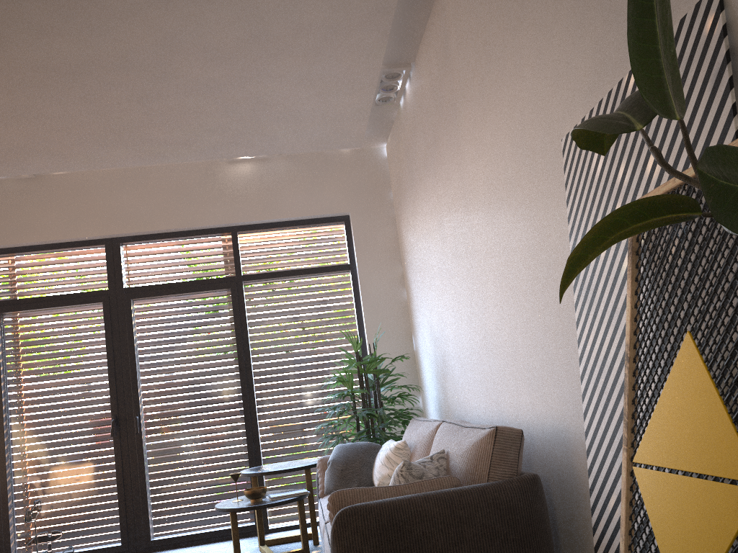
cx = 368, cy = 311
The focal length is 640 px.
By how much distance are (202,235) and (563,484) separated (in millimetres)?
4386

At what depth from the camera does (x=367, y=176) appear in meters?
6.31

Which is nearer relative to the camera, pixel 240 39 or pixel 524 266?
pixel 524 266

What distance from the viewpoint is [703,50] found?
164 cm

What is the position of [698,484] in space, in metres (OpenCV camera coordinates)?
(0.78, 0.41, 1.51)

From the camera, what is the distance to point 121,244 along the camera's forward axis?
20.0 feet

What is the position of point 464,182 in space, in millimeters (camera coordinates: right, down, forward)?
(583, -788, 3895)

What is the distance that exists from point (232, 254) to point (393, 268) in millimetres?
1575

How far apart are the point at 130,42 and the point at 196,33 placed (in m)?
0.41

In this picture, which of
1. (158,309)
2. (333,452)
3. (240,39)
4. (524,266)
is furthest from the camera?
(158,309)

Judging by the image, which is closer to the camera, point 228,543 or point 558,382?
point 558,382

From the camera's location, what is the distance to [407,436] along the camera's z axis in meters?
4.41

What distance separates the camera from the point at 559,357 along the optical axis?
2799mm

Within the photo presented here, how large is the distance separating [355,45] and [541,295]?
2.32m

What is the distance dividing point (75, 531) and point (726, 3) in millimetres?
6081

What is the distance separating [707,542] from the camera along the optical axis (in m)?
1.46

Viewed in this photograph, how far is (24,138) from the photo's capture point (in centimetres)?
493

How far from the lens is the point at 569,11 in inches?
92.8

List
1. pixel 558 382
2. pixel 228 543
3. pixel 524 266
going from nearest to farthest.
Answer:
1. pixel 558 382
2. pixel 524 266
3. pixel 228 543

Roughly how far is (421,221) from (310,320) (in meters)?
1.67

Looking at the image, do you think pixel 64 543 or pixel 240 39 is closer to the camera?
pixel 240 39

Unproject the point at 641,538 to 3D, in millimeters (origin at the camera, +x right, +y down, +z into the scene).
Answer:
(743, 618, 1738)

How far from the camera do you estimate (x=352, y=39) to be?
417 centimetres
